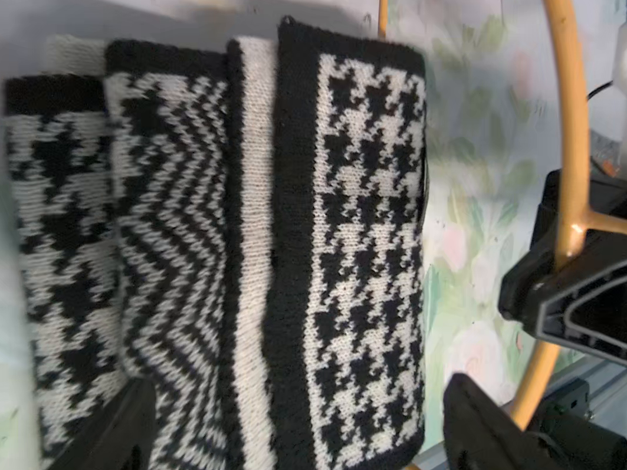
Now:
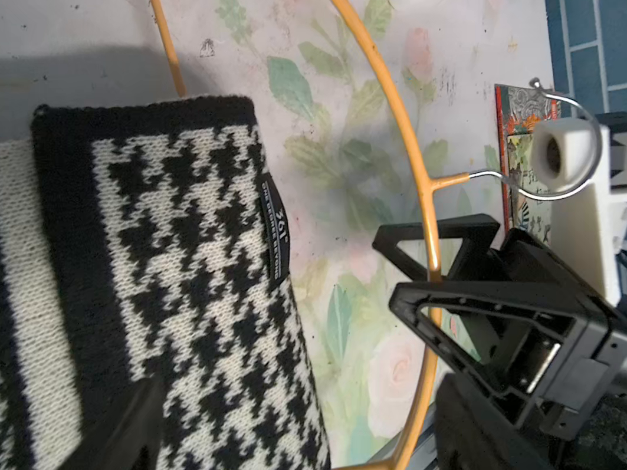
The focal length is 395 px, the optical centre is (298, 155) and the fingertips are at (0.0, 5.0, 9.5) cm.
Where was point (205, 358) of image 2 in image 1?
[362, 272]
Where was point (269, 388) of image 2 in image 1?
[400, 322]
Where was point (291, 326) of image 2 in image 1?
[421, 275]
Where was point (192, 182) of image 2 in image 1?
[383, 113]
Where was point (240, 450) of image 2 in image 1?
[370, 370]
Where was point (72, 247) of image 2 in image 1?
[291, 135]
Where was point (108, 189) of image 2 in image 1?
[325, 96]
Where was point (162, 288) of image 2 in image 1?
[344, 195]
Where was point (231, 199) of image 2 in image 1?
[406, 139]
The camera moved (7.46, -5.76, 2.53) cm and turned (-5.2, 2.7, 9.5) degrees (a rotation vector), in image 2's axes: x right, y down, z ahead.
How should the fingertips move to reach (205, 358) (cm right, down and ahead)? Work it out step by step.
Same point in image 1: (362, 272)
Lens distortion: small
Corrected for the turn = (362, 272) rotated by (5.2, -2.7, -9.5) degrees = (357, 223)
Disparity in x = 357 − 205 = 152 px
Pixels from centre = 357 − 298 = 59 px
Depth = (focal length × move right − pixels from centre × move ahead) ÷ disparity = (395 × 7.46 − 59 × 2.53) ÷ 152 = (2946.7 − 149.27) ÷ 152 = 2797.43 ÷ 152 = 18.4 cm
Right of the camera ≈ -4.3 cm
Down from the camera ≈ 8.8 cm
From the fingertips = (right, down, depth) − fingertips = (-4.3, 8.8, 18.4) − (0.0, 5.0, 9.5) = (-4.3, 3.8, 8.9) cm
Would closing now pinch that exact spot? no
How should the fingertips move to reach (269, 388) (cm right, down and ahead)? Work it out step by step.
Same point in image 1: (400, 322)
Lens distortion: small
Corrected for the turn = (400, 322) rotated by (5.2, -2.7, -9.5) degrees = (400, 263)
Disparity in x = 400 − 269 = 131 px
Pixels from centre = 400 − 298 = 102 px
Depth = (focal length × move right − pixels from centre × move ahead) ÷ disparity = (395 × 7.46 − 102 × 2.53) ÷ 131 = (2946.7 − 258.06) ÷ 131 = 2688.64 ÷ 131 = 20.5 cm
Right of the camera ≈ -1.5 cm
Down from the camera ≈ 11.3 cm
From the fingertips = (right, down, depth) − fingertips = (-1.5, 11.3, 20.5) − (0.0, 5.0, 9.5) = (-1.5, 6.3, 11.0) cm
Would closing now pinch that exact spot? no
